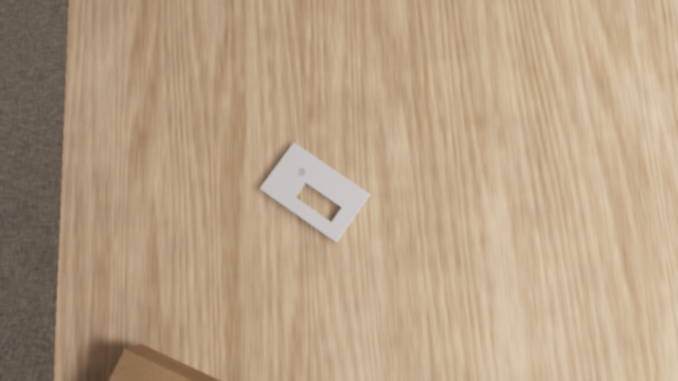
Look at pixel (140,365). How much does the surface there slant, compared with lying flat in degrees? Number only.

0

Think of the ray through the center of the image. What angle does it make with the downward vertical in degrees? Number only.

10

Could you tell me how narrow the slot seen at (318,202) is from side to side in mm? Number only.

22

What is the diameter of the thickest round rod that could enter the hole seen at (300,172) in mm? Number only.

10

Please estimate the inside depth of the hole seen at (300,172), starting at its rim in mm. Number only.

3

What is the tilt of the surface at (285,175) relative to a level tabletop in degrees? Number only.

0

